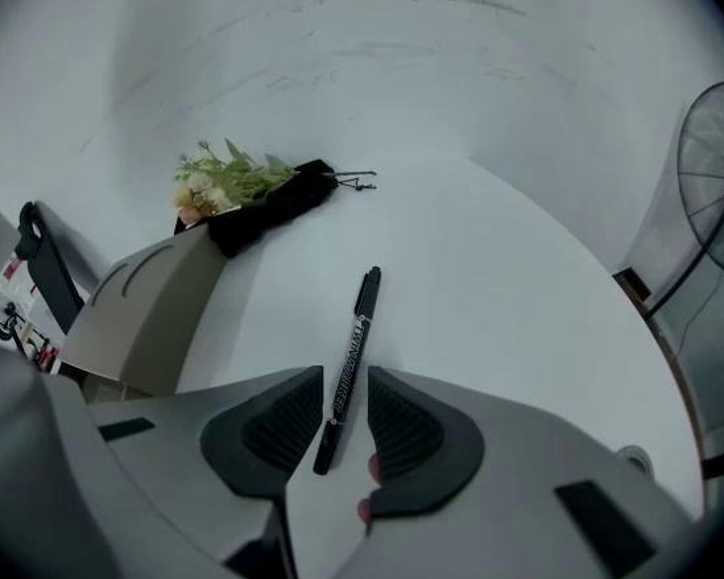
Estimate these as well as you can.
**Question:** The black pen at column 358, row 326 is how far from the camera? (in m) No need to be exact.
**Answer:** 0.14 m

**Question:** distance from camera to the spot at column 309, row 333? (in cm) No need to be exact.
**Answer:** 15 cm

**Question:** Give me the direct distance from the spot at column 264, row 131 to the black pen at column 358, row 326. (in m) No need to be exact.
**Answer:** 0.37 m

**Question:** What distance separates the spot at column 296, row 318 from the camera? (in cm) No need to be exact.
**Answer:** 16 cm

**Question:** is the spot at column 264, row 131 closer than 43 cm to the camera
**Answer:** yep

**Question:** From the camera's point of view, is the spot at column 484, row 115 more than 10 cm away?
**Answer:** yep

